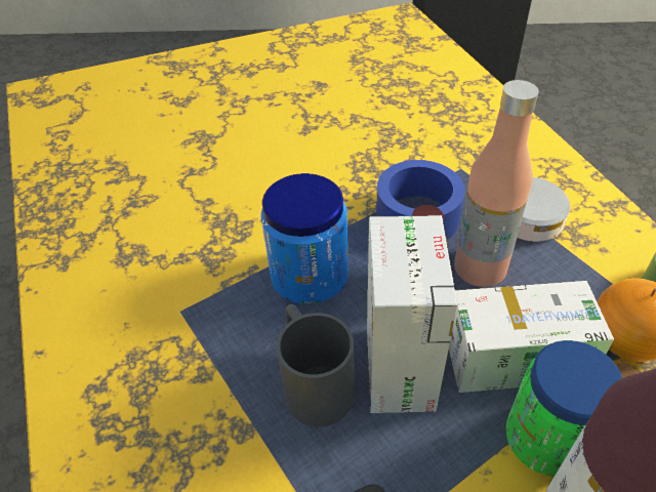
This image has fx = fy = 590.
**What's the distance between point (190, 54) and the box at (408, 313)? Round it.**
0.75 m

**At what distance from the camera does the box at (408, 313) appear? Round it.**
0.44 m

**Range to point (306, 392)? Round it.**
0.50 m

